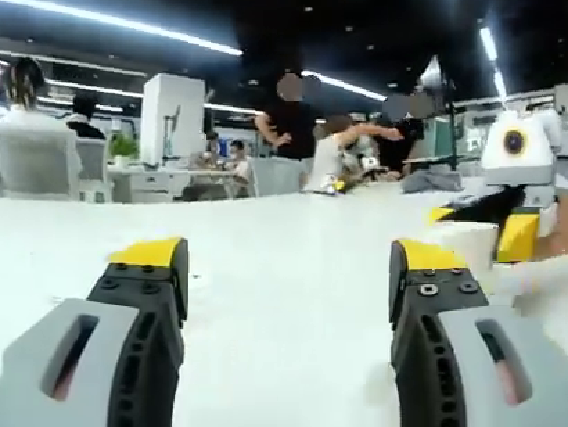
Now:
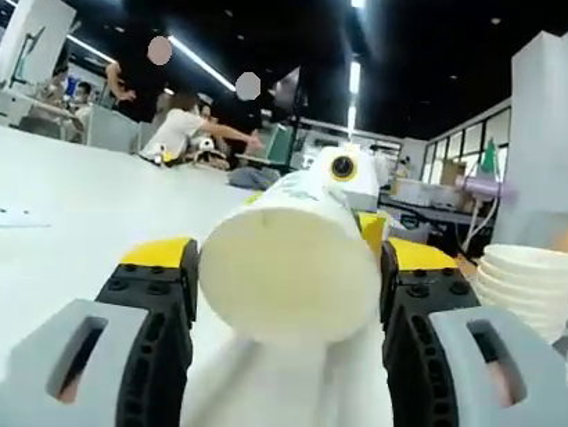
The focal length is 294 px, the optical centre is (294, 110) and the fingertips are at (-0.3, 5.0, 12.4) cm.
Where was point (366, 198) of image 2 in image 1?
[542, 170]
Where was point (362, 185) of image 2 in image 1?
[535, 155]
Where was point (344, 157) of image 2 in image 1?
[512, 131]
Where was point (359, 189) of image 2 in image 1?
[533, 161]
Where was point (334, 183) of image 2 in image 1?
[510, 162]
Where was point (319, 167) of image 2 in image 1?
[492, 149]
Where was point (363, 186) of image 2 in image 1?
[537, 156]
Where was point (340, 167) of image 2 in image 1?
[511, 143]
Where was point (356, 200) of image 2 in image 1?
[532, 174]
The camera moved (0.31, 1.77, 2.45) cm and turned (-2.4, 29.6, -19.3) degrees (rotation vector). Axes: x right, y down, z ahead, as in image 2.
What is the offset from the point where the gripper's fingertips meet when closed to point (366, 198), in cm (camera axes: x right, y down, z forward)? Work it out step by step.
Same point in image 1: (542, 170)
Lens distortion: too large to triangulate
Estimated depth ≈ 26.9 cm
Right of the camera ≈ 6.9 cm
Down from the camera ≈ 8.5 cm
Offset = (right, down, depth) - fingertips = (6.9, 8.5, 26.9) - (-0.3, 5.0, 12.4) = (7.2, 3.5, 14.5) cm
Is that point where the fingertips would close? no
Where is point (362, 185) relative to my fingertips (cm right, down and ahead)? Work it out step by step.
Same point in image 1: (535, 155)
Lens distortion: too large to triangulate
Estimated depth ≈ 27.5 cm
Right of the camera ≈ 6.6 cm
Down from the camera ≈ 7.2 cm
Offset = (right, down, depth) - fingertips = (6.6, 7.2, 27.5) - (-0.3, 5.0, 12.4) = (6.9, 2.2, 15.1) cm
Is that point where the fingertips would close? no
